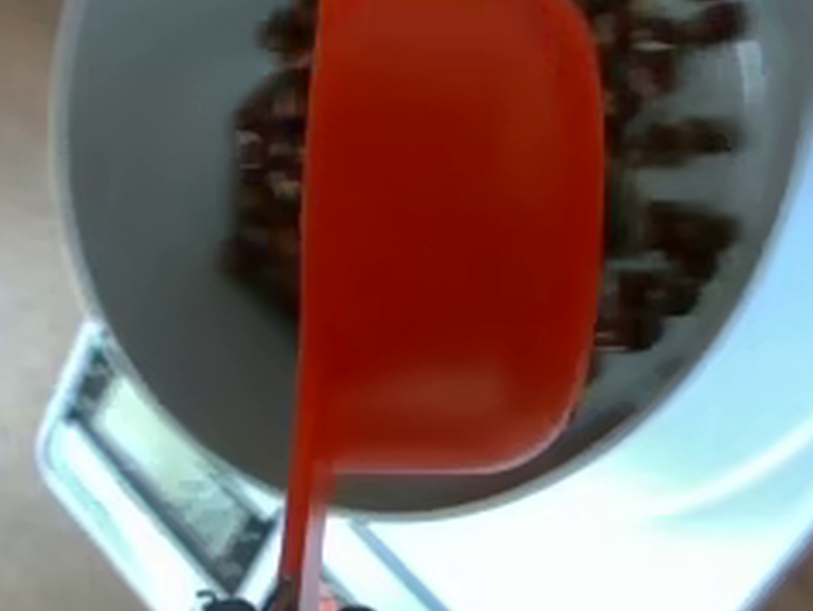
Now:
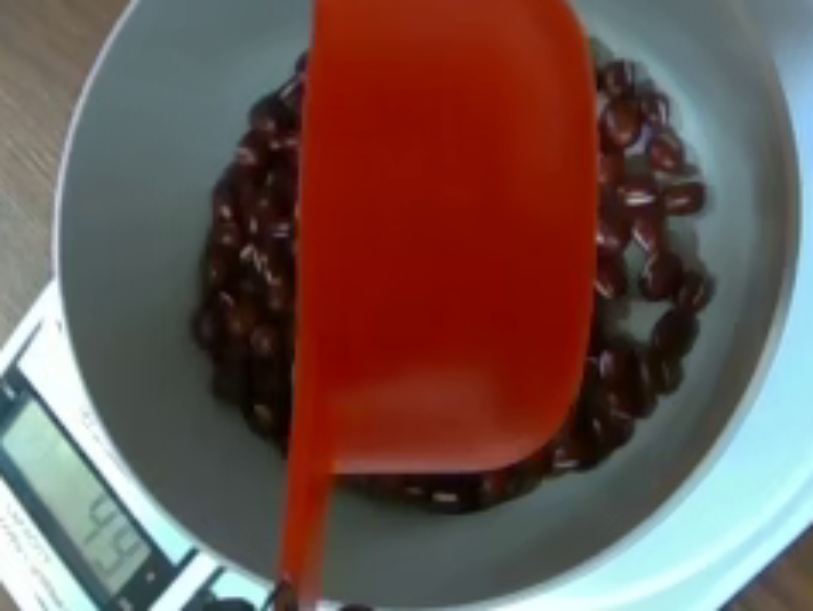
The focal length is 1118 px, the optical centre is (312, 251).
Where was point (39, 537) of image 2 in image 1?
[142, 513]
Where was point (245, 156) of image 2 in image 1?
[254, 77]
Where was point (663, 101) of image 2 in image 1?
out of view
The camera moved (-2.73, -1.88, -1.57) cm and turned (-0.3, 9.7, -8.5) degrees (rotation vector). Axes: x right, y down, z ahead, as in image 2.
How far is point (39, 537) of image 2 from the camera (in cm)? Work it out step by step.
Match in image 1: (142, 513)
Lens distortion: small
Corrected for the turn = (142, 513) rotated by (0.3, -9.7, 8.5) degrees = (-97, 475)
Parallax in x = -97 - 39 = -136 px
Pixels from centre = -97 - 312 = -409 px
Depth = (focal length * move right - pixels from centre * move ahead) / parallax = (1118 * (-2.73) - (-409) * (-1.57)) / (-136) = (-3052.14 - 642.13) / (-136) = -3694.27 / (-136) = 27.2 cm
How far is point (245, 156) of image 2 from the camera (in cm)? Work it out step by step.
Match in image 1: (254, 77)
Lens distortion: small
Corrected for the turn = (254, 77) rotated by (0.3, -9.7, 8.5) degrees = (89, 46)
Parallax in x = 89 - 245 = -156 px
Pixels from centre = 89 - 312 = -223 px
Depth = (focal length * move right - pixels from centre * move ahead) / parallax = (1118 * (-2.73) - (-223) * (-1.57)) / (-156) = (-3052.14 - 350.11) / (-156) = -3402.25 / (-156) = 21.8 cm
